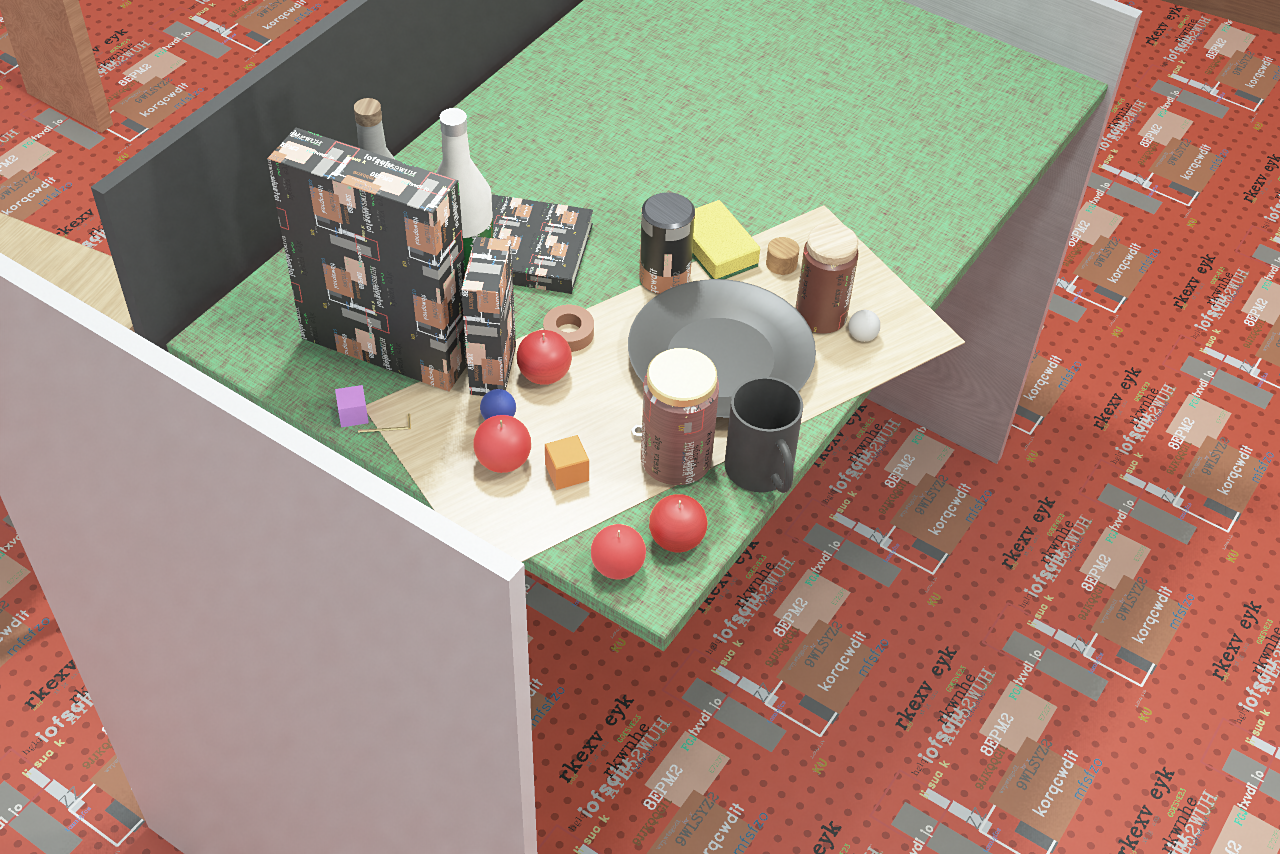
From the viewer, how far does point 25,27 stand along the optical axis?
347.8 cm

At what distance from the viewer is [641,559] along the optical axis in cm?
177.1

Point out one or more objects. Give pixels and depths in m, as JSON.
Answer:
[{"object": "sponge", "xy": [722, 243], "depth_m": 2.093}, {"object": "cylinder", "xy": [782, 255], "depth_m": 2.087}]

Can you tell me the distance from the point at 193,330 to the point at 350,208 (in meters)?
0.348

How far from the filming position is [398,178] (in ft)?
5.818

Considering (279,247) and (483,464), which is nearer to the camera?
(483,464)

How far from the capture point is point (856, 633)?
2805 millimetres

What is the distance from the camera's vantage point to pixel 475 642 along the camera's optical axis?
4.533 feet

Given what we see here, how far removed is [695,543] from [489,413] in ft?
0.977

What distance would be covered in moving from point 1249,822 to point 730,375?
126.3 cm

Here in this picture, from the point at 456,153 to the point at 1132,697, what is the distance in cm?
156.5

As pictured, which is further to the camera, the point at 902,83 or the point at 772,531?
the point at 772,531

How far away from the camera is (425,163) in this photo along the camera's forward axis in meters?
2.230

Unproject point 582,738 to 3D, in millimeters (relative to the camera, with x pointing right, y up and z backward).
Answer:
(-94, -509, -2659)

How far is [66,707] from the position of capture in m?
2.669

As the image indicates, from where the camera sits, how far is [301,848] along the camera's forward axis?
6.913 feet

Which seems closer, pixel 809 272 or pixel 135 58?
pixel 809 272

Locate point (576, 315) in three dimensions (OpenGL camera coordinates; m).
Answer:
(-0.079, 0.139, -2.024)
